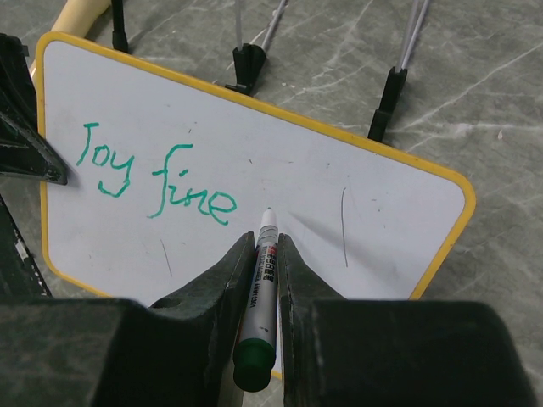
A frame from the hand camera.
Prompt: If I drew a straight line from the green-capped marker @ (265, 262) to the whiteboard @ (338, 170), how long would it be?
Response: 0.104 meters.

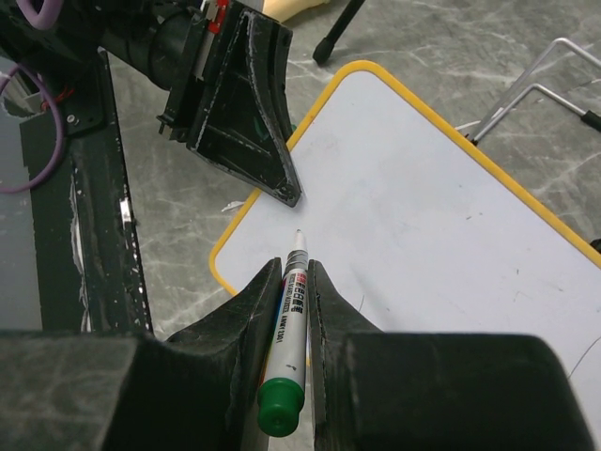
Prompt: If I drew a straight line from pixel (447, 258) to the marker @ (292, 315), how long would it be?
Response: 0.153 meters.

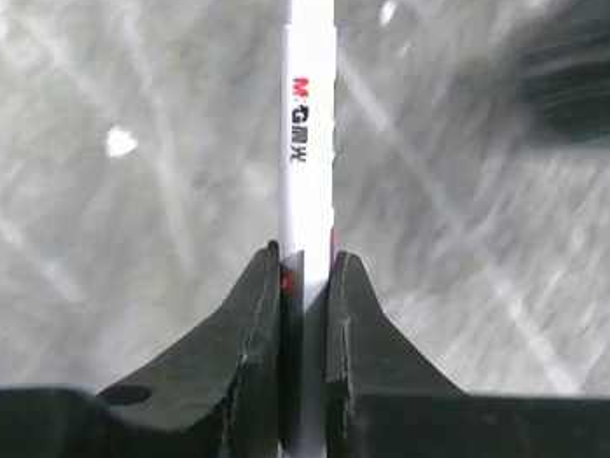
Prompt: If I drew a straight line from the white marker @ (306, 83) to pixel (502, 306), how long would it be?
Response: 0.209 meters.

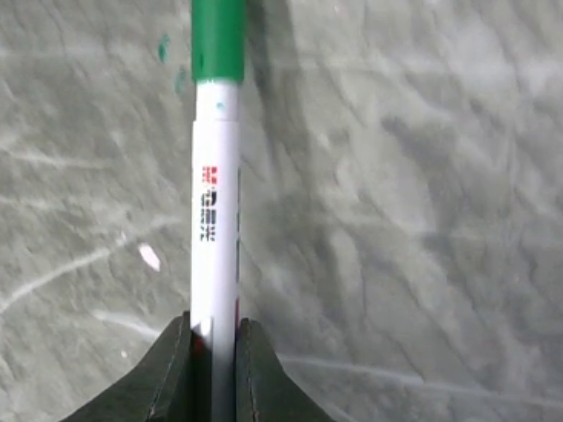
Prompt: If I drew a straight line from pixel (255, 276) to pixel (207, 418), how long would it be?
Response: 0.045 meters.

